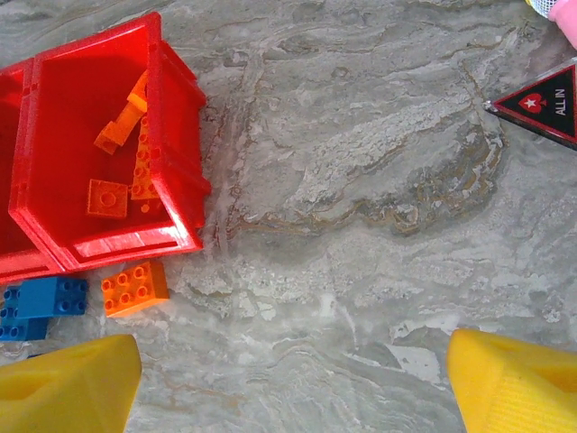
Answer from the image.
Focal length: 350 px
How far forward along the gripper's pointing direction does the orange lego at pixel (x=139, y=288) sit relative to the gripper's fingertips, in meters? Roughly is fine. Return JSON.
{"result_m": 0.16}
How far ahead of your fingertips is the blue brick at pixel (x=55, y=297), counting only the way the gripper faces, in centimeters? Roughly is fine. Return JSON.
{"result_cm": 16}
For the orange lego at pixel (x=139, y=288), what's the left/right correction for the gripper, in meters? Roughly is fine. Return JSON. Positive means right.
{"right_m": -0.12}
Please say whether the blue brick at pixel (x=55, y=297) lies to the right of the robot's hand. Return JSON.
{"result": false}
